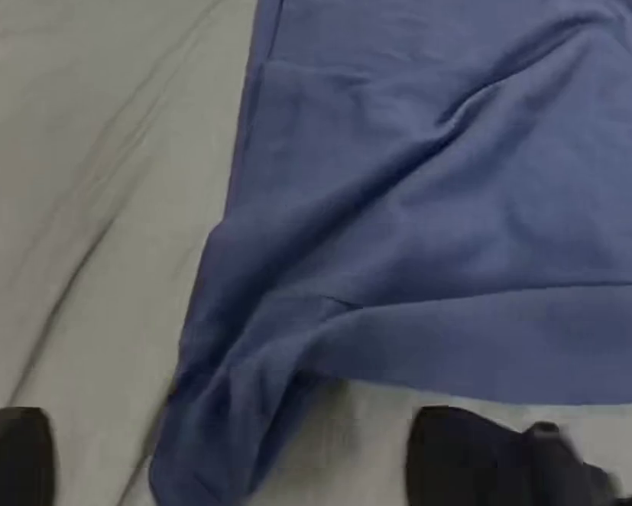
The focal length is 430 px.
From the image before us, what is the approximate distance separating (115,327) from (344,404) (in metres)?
0.085

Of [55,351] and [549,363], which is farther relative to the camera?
[549,363]

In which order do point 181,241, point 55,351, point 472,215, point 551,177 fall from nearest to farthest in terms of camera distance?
point 55,351, point 181,241, point 472,215, point 551,177

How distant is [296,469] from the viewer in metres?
0.133

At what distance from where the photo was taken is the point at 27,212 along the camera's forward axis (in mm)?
157

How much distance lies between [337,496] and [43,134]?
20.2cm

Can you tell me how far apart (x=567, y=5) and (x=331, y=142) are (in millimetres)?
315

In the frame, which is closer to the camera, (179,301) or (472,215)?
(179,301)

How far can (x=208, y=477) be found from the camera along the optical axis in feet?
0.402

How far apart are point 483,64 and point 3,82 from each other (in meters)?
0.289

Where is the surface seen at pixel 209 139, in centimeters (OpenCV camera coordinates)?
(-4.7, -5.1, 18.6)

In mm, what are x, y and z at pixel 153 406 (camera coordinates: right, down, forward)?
(-52, 52, 132)

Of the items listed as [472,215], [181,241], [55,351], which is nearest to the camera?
[55,351]

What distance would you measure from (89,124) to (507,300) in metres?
0.204

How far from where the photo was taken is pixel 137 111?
18.9 centimetres

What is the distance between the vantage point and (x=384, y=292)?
0.524ft

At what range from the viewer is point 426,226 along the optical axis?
0.174 meters

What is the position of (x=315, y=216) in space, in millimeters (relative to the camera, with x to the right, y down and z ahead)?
(0, -14, 167)

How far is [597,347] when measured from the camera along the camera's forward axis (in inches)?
6.77

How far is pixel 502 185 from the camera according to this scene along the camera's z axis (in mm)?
199

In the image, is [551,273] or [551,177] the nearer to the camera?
[551,273]

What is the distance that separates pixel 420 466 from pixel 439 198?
11.7 centimetres

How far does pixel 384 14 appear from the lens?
255 mm
